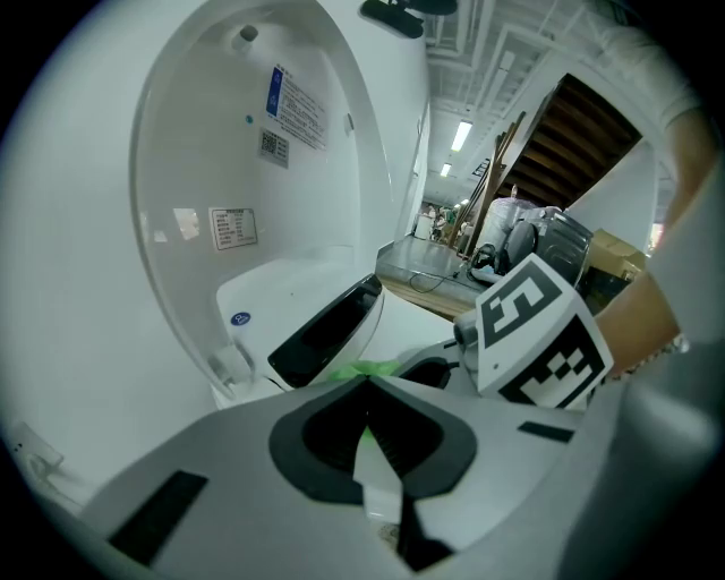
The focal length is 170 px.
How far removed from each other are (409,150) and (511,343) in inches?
80.20

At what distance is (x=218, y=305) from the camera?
0.409ft

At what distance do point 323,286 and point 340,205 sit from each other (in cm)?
17.3

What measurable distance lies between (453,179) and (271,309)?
499.3cm

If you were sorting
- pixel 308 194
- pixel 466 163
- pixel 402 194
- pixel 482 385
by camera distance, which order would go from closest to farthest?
pixel 482 385 < pixel 308 194 < pixel 402 194 < pixel 466 163

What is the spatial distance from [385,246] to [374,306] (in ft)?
4.853

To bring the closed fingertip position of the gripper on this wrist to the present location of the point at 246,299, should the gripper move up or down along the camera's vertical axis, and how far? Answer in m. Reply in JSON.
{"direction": "up", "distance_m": 0.044}

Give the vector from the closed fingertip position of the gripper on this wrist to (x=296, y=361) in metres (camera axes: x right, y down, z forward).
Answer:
(-0.067, 0.012, 0.034)

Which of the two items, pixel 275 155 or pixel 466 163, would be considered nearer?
pixel 275 155

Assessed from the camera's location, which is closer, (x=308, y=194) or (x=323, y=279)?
(x=308, y=194)

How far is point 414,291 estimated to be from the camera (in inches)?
47.41

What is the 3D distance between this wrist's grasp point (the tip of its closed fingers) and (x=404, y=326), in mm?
247

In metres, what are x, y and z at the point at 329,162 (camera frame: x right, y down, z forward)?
(-0.056, -0.224, 0.255)

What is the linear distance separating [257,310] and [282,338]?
5.1 cm

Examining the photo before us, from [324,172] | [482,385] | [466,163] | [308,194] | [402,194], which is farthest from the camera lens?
[466,163]

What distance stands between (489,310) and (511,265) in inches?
72.59

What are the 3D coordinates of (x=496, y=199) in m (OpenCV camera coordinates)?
(1.875, -1.262, 1.842)

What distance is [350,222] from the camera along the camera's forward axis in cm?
36.0

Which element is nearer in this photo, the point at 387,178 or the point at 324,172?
the point at 324,172

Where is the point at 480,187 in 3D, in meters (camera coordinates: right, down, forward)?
(2.376, -2.061, 2.693)

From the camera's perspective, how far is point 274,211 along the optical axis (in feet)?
0.573

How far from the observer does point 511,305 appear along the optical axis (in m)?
0.083

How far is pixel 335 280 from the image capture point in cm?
27.8

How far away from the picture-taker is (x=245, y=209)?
13.9cm

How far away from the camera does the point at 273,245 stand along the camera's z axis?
0.181 metres

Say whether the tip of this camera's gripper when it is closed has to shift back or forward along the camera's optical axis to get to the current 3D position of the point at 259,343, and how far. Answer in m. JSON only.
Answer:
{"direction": "forward", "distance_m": 0.029}

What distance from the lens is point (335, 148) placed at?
0.869 ft
